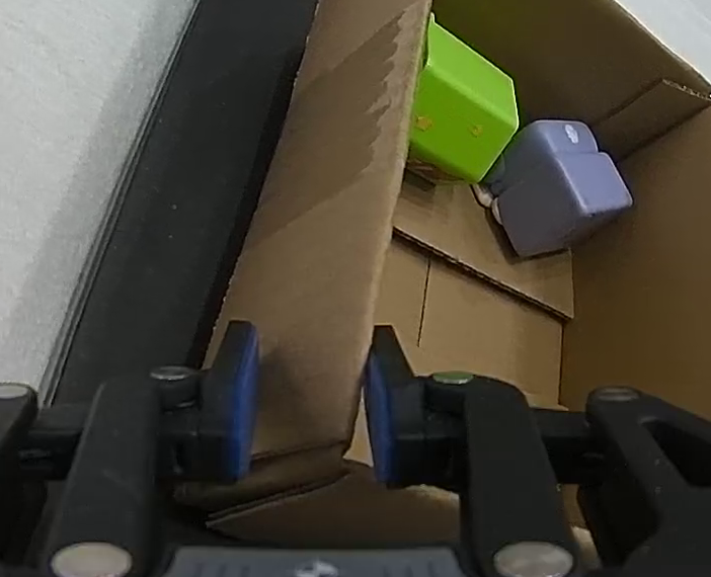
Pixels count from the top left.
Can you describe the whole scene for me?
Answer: My black gripper, with blue pads on its fingers, is at the bottom of the view over an open cardboard box. A bright green blocky object and a lilac one sit next to each other inside the box. To the left of the box there is a black strip and a pale grey surface.
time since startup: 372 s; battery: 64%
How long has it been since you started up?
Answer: 372 seconds
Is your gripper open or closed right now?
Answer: It's open.
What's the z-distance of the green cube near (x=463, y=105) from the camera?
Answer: 26.2 centimetres.
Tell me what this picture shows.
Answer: It shows my gripper over the edge of an open cardboard box with a green blocky object and a lilac one inside.
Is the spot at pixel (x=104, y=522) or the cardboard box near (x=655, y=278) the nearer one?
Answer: The spot at pixel (x=104, y=522).
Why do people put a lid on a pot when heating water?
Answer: A lid keeps the heat in, so the water boils faster.
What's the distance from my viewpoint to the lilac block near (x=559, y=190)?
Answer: 29.0 centimetres.
